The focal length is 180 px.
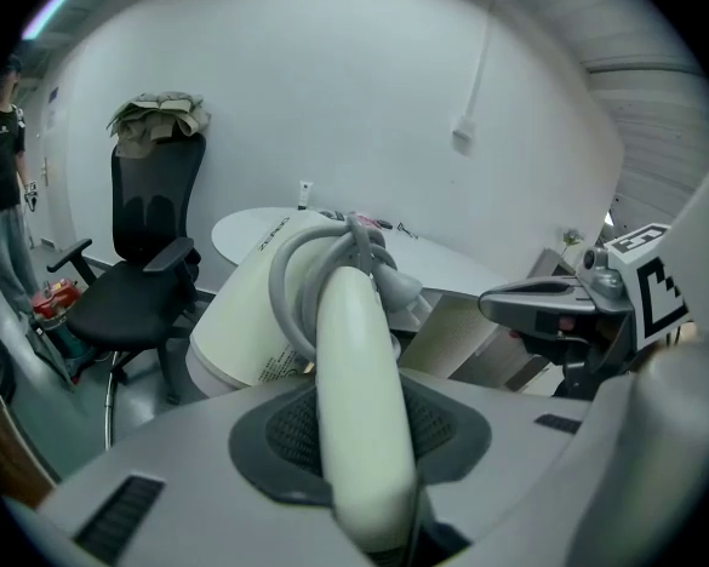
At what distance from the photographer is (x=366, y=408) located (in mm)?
63

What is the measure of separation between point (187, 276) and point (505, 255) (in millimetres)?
1659

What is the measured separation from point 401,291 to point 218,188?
3.267 ft

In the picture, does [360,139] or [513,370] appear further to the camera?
[513,370]

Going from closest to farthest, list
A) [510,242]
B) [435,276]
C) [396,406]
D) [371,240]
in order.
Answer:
[396,406], [371,240], [435,276], [510,242]

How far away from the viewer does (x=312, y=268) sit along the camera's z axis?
0.097 m

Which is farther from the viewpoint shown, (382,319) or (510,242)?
(510,242)

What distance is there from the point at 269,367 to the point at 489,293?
198 millimetres

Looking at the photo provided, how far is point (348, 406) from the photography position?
0.207 feet

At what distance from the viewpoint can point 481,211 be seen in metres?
0.828

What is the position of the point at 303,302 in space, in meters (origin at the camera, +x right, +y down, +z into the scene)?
(-0.027, 0.010, 0.095)

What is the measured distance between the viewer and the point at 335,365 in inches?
2.93

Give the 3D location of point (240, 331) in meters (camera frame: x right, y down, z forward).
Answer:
(-0.059, 0.025, 0.085)

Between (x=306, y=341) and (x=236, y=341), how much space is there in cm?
3.7

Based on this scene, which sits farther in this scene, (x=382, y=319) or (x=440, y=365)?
(x=440, y=365)

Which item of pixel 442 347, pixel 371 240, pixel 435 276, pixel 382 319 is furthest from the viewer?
pixel 442 347

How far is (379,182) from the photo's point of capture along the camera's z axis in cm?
74.7

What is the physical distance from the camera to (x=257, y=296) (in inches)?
3.60

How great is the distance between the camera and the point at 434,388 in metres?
0.076

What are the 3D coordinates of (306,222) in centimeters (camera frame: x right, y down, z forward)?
(-3.2, -4.0, 11.5)

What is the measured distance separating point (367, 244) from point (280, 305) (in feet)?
0.192

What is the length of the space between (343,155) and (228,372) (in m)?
0.841

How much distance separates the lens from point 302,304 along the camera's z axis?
0.095 meters
